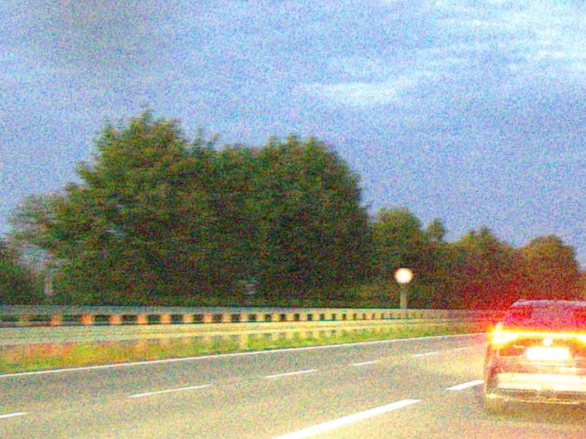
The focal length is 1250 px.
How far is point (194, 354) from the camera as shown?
2916 cm

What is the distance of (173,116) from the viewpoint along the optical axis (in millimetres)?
73844

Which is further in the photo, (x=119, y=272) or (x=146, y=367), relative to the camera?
(x=119, y=272)

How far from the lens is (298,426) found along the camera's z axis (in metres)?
14.4

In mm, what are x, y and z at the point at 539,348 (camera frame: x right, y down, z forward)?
(3214, 1605, 16093)

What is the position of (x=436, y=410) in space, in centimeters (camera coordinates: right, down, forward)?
(197, 251, 1705)

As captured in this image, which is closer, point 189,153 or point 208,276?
point 189,153

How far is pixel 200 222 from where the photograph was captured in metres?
70.4

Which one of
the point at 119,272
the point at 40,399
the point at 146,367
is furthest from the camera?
the point at 119,272

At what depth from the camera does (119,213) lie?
233 feet

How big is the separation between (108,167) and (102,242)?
467 cm

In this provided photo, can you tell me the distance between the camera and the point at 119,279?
68905 millimetres

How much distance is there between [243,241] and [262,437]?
6469cm

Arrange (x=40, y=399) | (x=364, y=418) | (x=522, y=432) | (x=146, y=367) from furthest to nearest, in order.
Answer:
(x=146, y=367)
(x=40, y=399)
(x=364, y=418)
(x=522, y=432)

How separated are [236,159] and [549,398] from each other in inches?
2507

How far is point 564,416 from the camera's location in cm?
1662

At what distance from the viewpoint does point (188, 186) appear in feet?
232

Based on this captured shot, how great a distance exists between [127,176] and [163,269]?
6.07 meters

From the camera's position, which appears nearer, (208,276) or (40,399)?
(40,399)

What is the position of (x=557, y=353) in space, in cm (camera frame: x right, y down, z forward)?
(344, 165, 1603)

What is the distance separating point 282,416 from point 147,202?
5317 cm

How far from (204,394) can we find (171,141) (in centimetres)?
5523

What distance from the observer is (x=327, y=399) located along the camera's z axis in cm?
1812
